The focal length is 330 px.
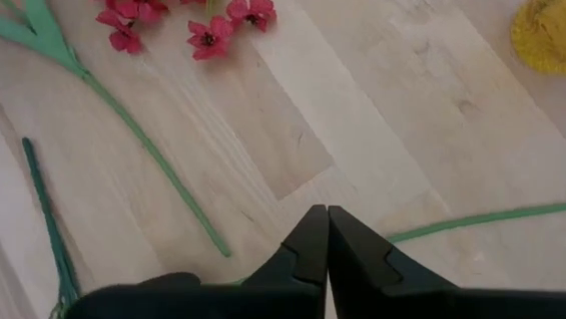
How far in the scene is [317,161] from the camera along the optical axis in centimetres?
22.9

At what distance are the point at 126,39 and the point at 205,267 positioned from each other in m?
0.180

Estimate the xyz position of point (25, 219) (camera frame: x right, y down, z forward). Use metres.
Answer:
(-0.189, 0.044, 0.245)

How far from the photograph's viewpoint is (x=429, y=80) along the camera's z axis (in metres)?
0.228

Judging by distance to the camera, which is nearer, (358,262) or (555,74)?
(358,262)

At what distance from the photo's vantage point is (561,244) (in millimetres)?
205

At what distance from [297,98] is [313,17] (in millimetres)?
64

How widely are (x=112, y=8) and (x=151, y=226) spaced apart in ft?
0.550

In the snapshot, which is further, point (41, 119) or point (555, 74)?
point (41, 119)

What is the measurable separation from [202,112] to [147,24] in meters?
0.085

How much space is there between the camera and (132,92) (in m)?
0.250

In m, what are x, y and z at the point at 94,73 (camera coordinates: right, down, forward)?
(-0.145, -0.066, 0.255)

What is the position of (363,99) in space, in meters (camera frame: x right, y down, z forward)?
(0.058, -0.043, 0.231)

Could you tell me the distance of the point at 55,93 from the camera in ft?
0.841

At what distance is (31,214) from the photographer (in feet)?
0.805

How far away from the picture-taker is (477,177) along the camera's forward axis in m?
0.216

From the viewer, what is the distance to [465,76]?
0.226 meters

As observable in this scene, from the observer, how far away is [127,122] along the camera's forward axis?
0.245 m

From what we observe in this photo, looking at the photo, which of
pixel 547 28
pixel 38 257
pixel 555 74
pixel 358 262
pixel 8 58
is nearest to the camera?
pixel 358 262

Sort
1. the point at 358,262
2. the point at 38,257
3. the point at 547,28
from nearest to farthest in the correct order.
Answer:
the point at 358,262 → the point at 547,28 → the point at 38,257

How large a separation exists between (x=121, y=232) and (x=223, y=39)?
155mm

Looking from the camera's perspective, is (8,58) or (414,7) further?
(8,58)

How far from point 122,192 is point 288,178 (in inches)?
4.77
